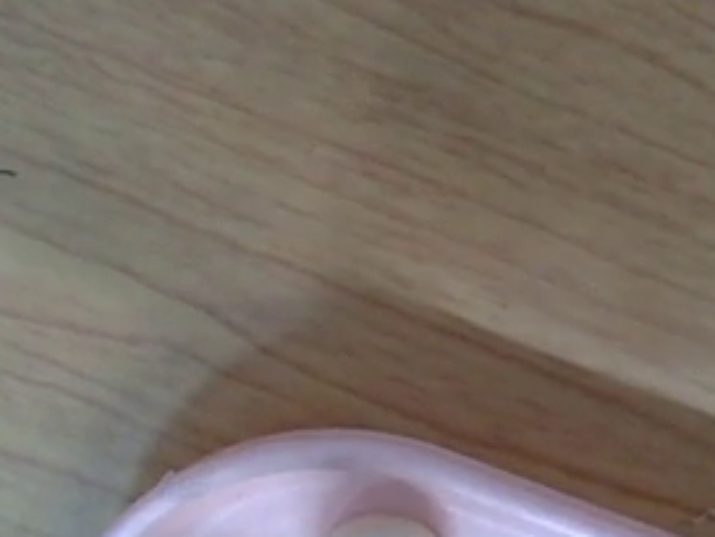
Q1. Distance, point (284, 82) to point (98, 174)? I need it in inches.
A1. Looks like 0.9 in.

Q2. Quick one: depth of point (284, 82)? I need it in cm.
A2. About 11.4 cm.

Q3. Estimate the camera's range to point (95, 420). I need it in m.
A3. Looks like 0.126 m.

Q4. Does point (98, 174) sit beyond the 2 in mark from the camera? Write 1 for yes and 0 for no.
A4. 1

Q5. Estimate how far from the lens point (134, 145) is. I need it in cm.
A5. The depth is 11.8 cm.

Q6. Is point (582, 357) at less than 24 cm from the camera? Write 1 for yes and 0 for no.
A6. 1

